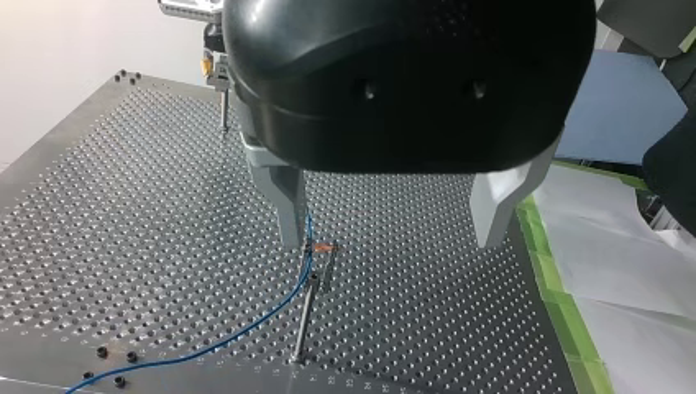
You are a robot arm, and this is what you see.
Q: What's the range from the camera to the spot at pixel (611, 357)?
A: Depth: 65.0 cm.
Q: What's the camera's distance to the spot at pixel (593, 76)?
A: 133.5 cm from the camera.
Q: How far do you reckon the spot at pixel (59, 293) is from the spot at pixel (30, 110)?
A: Just about 133.5 cm.
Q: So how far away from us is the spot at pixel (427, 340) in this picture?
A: It's 61.1 cm away.
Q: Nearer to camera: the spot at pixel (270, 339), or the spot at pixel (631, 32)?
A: The spot at pixel (270, 339) is the nearer one.
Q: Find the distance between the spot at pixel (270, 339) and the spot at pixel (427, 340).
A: 19.1 cm
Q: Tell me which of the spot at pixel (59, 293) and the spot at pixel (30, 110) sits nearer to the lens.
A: That's the spot at pixel (59, 293).
